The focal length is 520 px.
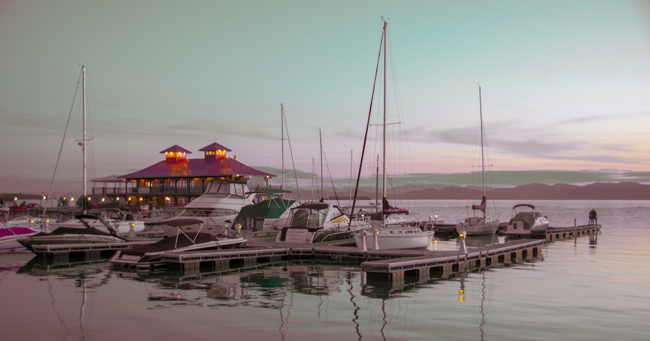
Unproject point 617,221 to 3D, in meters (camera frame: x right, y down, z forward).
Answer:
(44.60, 7.84, 79.69)

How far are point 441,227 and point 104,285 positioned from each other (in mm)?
40902

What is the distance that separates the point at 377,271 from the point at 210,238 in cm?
984

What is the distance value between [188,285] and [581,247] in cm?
3101

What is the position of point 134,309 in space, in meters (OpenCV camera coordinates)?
(-5.87, 4.30, 16.12)

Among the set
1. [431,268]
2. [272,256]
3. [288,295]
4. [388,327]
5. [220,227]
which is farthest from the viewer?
[220,227]

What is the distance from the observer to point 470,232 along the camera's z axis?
48.5 m

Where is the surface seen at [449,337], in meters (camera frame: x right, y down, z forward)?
(3.18, 4.27, 13.33)

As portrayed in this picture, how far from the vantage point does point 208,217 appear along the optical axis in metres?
42.3

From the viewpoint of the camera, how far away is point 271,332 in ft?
44.2

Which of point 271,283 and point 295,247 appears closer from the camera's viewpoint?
point 271,283

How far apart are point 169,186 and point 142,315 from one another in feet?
199

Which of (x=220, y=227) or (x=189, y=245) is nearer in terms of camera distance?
(x=189, y=245)

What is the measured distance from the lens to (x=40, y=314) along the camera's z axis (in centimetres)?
1552

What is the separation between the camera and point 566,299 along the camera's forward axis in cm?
1831

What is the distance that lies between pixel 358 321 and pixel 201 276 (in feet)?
34.0

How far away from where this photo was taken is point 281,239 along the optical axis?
32812mm

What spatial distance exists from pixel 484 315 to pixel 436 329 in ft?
8.15

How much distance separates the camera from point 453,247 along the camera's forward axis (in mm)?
39812

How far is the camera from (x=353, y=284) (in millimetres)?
21391

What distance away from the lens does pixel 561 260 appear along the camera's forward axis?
30875 mm

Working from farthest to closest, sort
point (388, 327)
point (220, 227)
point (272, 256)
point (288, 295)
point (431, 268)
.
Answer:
point (220, 227) → point (272, 256) → point (431, 268) → point (288, 295) → point (388, 327)

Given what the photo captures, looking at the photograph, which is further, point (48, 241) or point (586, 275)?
point (48, 241)
